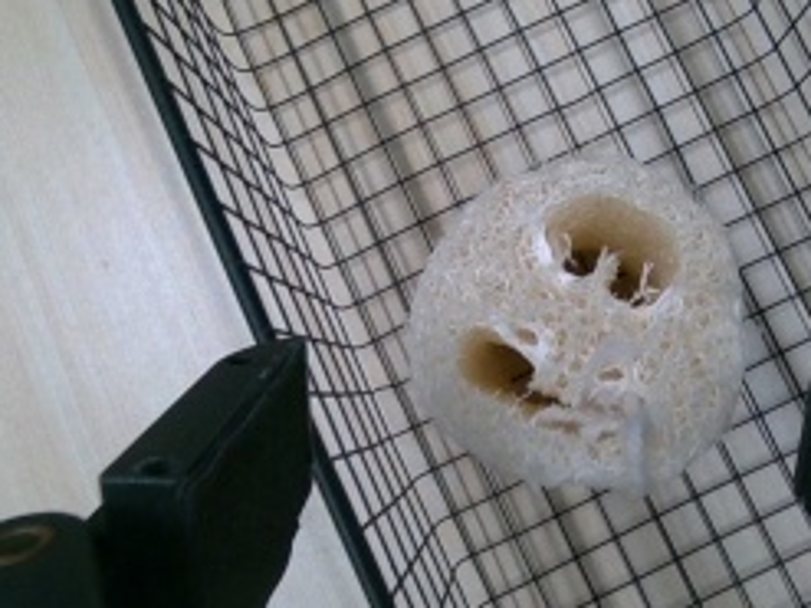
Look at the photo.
gripper aperture needed for the loofah at x=576, y=320 (m)?
Answer:
0.057 metres
Depth estimate for the loofah at x=576, y=320, please. Report lengths in m.
Answer:
0.123 metres
